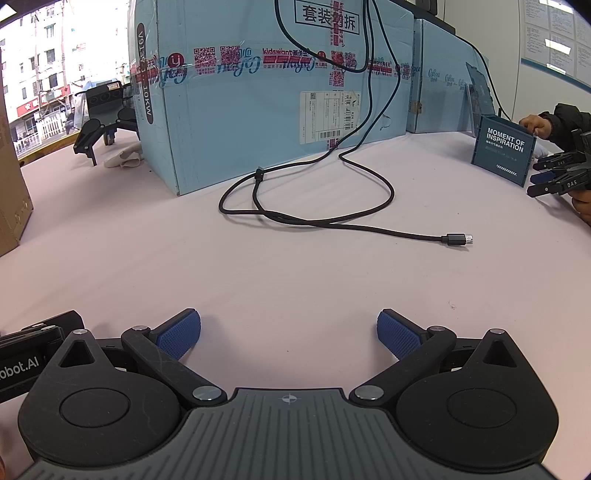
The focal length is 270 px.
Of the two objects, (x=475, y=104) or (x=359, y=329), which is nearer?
(x=359, y=329)

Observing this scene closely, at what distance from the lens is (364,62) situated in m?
0.35

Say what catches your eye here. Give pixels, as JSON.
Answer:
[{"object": "white wall", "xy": [502, 37]}]

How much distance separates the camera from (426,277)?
183 mm

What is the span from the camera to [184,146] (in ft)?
0.86

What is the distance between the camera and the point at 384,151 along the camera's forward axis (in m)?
0.41

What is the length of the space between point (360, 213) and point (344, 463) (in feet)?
0.75

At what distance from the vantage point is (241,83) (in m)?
0.26

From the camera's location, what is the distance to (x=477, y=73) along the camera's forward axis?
43.0 centimetres

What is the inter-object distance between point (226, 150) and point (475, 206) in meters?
0.30

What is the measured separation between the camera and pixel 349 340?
0.15 meters

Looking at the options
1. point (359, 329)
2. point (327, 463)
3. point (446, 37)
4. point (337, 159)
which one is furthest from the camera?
point (446, 37)

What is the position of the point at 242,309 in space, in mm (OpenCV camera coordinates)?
(-27, 38, 164)

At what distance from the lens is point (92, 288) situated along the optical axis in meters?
0.17

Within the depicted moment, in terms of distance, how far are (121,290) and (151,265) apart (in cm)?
3.2

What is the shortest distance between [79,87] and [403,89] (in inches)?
149.33

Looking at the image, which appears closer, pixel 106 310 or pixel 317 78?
pixel 106 310

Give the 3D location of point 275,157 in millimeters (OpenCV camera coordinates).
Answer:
(-14, -117, 347)
